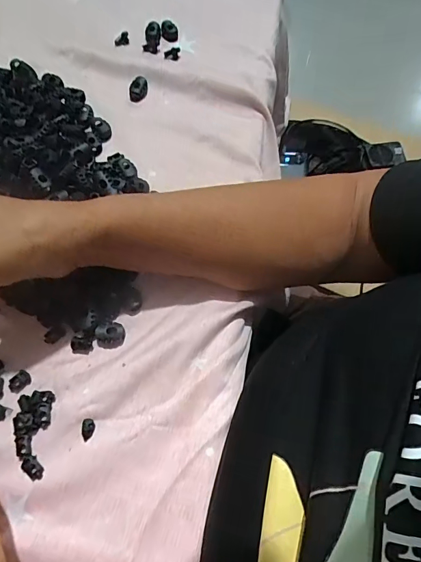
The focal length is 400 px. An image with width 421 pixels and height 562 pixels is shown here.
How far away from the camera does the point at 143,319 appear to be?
0.326 meters

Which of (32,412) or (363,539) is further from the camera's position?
(32,412)

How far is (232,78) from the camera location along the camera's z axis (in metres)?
0.413

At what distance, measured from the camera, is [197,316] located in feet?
1.060

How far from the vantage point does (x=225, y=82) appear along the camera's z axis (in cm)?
41.5

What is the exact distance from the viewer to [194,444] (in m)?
0.286

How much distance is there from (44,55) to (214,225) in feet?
1.006

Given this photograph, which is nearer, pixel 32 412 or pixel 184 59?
pixel 32 412

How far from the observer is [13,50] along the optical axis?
1.405 ft

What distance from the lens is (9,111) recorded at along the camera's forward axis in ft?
1.222

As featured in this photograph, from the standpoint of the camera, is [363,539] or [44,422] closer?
[363,539]

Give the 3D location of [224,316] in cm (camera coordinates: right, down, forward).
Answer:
(1.1, 2.9, 32.1)

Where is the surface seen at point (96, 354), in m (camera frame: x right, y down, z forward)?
(-0.089, 0.057, 0.314)

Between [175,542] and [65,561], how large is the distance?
7.2 cm

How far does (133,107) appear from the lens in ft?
1.352

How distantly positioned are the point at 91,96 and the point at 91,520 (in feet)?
1.255

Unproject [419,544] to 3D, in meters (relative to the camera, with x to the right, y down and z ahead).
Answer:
(0.078, 0.098, 0.150)

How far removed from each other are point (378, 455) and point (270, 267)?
6.20 inches

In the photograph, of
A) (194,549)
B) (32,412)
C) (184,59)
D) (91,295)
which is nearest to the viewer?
(194,549)

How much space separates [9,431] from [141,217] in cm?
18.4

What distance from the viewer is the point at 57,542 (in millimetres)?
265

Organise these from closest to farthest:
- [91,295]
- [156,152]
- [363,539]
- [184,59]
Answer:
[363,539]
[91,295]
[156,152]
[184,59]

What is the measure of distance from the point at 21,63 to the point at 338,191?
1.171ft
